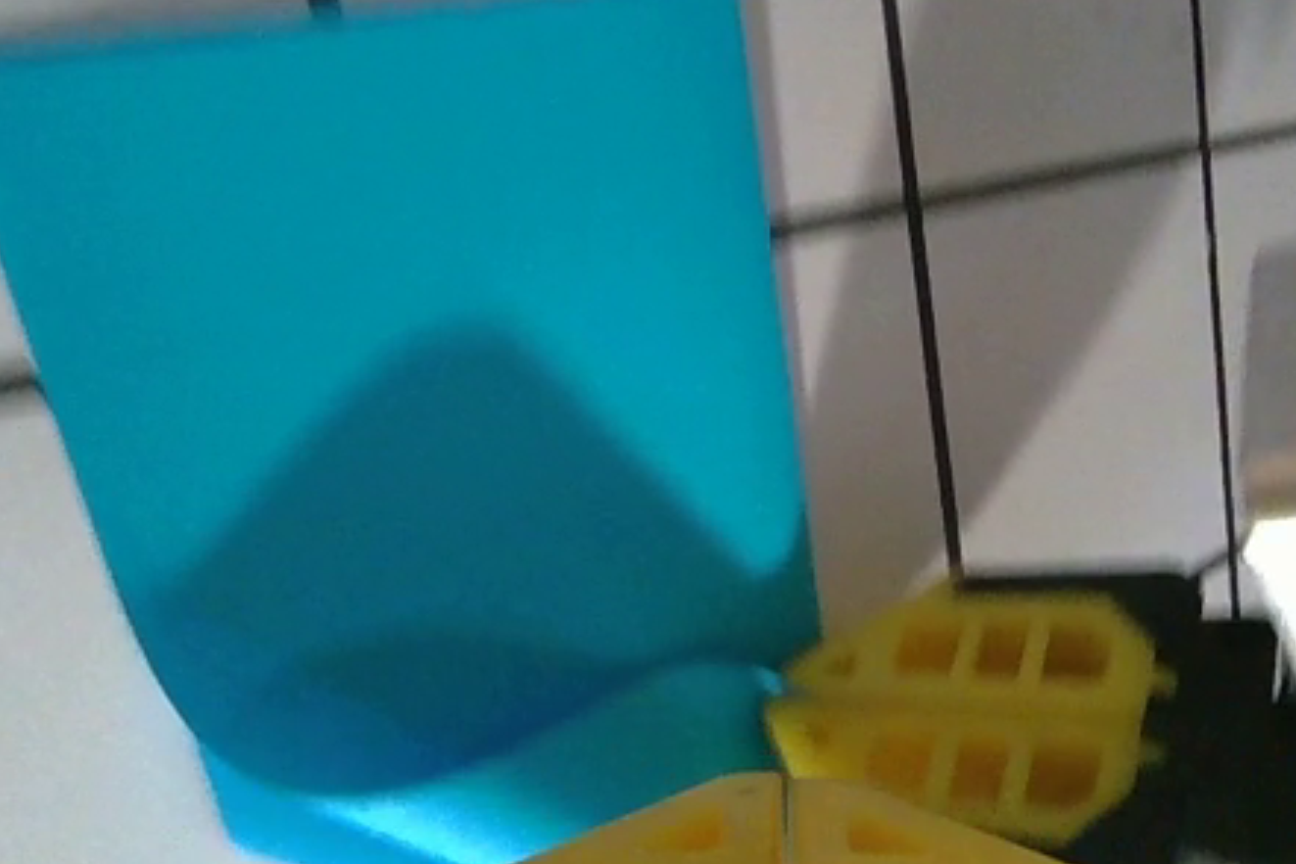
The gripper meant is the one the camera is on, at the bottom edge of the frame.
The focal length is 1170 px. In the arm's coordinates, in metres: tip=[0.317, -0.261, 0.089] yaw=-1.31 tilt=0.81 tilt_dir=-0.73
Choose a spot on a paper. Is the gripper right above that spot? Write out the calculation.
Paper: at (392, 348)
Spot straight below the gripper: (387, 644)
Error right in the picture ≈ 0.001 m
Error up in the picture ≈ 0.039 m
Picture right, in the arm's axes = (cos(yaw), sin(yaw)) = (cos(-1.31), sin(-1.31)) = (0.258, -0.966)
Picture up, in the arm's axes = (-sin(yaw), cos(yaw)) = (0.966, 0.258)
Move = error right × picture right + error up × picture up = 0.001 × (0.258, -0.966) + 0.039 × (0.966, 0.258) = (0.038, 0.009) m
New position = tip + move = (0.317, -0.261) + (0.038, 0.009) = (0.355, -0.252) m
Distance to move = √(0.038² + 0.009²) = 0.039 m
Lined up (within 0.02 m)? 0.039 ≥ 0.02, so no
